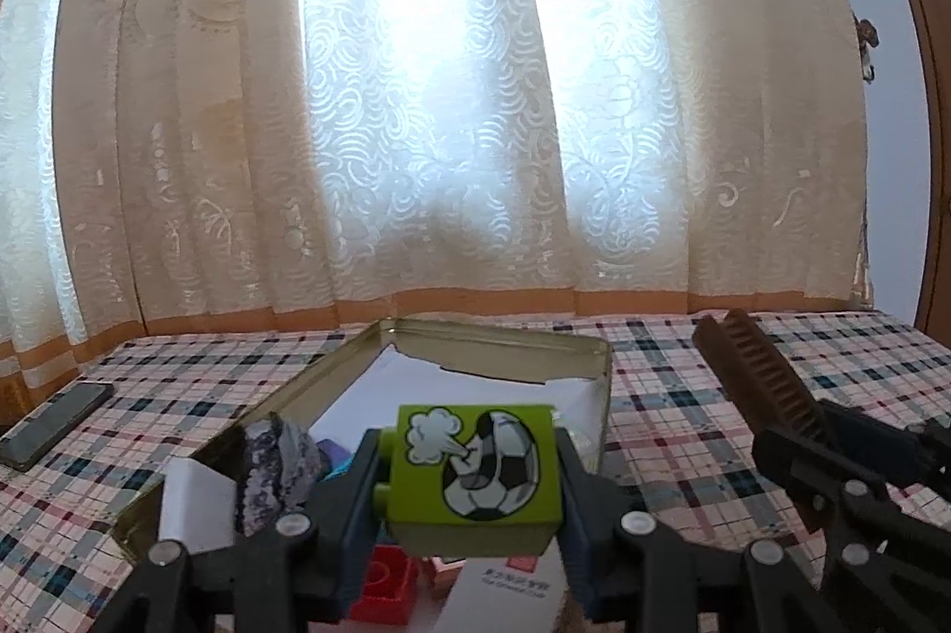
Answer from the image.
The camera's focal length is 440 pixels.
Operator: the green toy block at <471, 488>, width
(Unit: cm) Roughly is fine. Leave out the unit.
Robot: 4
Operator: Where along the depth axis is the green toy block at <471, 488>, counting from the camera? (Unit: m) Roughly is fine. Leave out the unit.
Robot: 0.09
